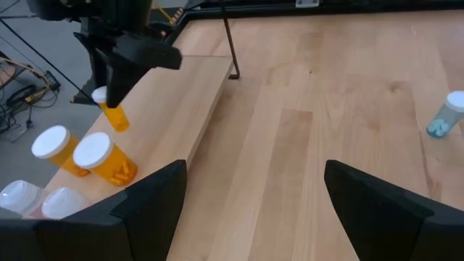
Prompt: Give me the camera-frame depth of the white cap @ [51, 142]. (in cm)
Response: ~28.4 cm

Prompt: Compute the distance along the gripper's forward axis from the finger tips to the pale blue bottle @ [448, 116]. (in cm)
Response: ~17.2 cm

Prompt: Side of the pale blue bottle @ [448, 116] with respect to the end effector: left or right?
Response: Right

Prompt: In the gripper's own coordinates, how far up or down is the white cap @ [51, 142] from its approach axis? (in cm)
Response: 5.3 cm down

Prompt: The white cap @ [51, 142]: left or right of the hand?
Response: Left

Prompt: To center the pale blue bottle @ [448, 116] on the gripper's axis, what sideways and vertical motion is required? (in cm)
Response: 24.5 cm right and 2.1 cm down

